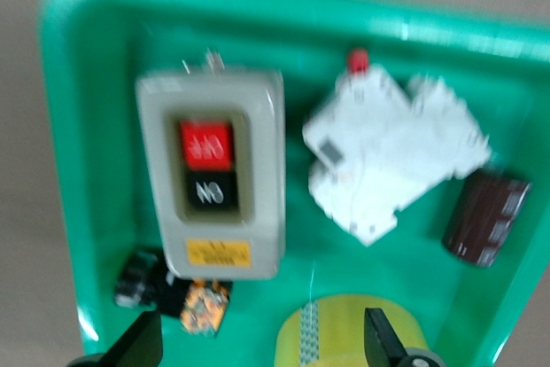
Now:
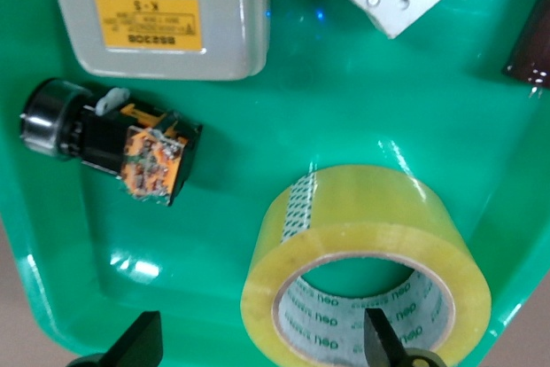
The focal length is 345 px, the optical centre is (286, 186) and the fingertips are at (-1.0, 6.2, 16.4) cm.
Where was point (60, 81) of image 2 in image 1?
[139, 254]
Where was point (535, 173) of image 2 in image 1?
[473, 301]
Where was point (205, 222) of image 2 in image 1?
[235, 336]
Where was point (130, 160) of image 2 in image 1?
[187, 308]
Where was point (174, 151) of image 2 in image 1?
[219, 301]
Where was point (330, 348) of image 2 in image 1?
out of view
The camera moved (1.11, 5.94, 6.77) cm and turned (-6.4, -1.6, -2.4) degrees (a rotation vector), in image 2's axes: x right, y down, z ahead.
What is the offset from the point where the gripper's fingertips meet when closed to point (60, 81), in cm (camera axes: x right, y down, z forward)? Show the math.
Match in image 1: (139, 254)
Lens distortion: small
With the camera's turn undone = (139, 254) rotated by (6.4, 1.6, 2.4) degrees = (150, 208)
Disparity in y = 208 − 81 = 127 px
Pixels from centre = 208 − 186 = 22 px
Depth = (focal length × move down − pixels from centre × move ahead) ÷ disparity = (345 × 5.94 − 22 × 6.77) ÷ 127 = (2049.3 − 148.94) ÷ 127 = 1900.36 ÷ 127 = 15.0 cm
Right of the camera = (x − centre x) × depth ÷ focal length = (60 − 286) × 15.0 ÷ 345 = -9.8 cm
Down from the camera = (y − centre y) × depth ÷ focal length = (81 − 186) × 15.0 ÷ 345 = -4.6 cm
Offset = (right, down, depth) − fingertips = (-9.8, -4.6, 15.0) − (-1.0, 6.2, 16.4) = (-8.8, -10.8, -1.4) cm
Is that point where the fingertips would close? no
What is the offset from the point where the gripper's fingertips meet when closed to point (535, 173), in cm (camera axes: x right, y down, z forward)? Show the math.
Match in image 1: (473, 301)
Lens distortion: small
With the camera's turn undone = (473, 301) rotated by (6.4, 1.6, 2.4) degrees = (475, 269)
Disparity in y = 269 − 173 = 96 px
Pixels from centre = 269 − 186 = 83 px
Depth = (focal length × move down − pixels from centre × move ahead) ÷ disparity = (345 × 5.94 − 83 × 6.77) ÷ 96 = (2049.3 − 561.91) ÷ 96 = 1487.39 ÷ 96 = 15.5 cm
Right of the camera ≈ 11.4 cm
Down from the camera ≈ -0.6 cm
Offset = (right, down, depth) − fingertips = (11.4, -0.6, 15.5) − (-1.0, 6.2, 16.4) = (12.4, -6.8, -0.9) cm
Is that point where the fingertips would close? no
